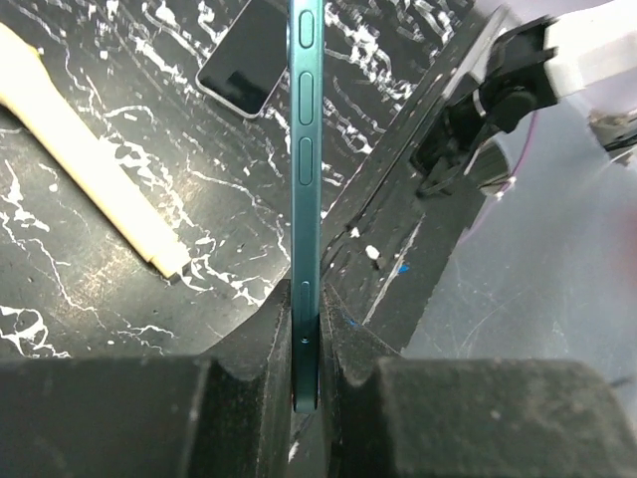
Guess how far the case located at (305, 148) is from the lens.
1) 3.7 inches
2) 2.2 inches
Answer: 1) 3.7 inches
Camera distance of the point at (55, 51)?
1) 13.3 inches
2) 7.6 inches
3) 41.1 inches
4) 23.4 inches
Answer: 1) 13.3 inches
The point at (117, 121) — depth?
1) 20.9 inches
2) 13.6 inches
Answer: 2) 13.6 inches
Is the point at (373, 23) less than 40 inches from the camera?
1) No
2) Yes
Answer: 2) Yes
What's the camera depth reading for the point at (67, 77)?
1) 13.3 inches
2) 6.1 inches
3) 29.0 inches
Answer: 1) 13.3 inches
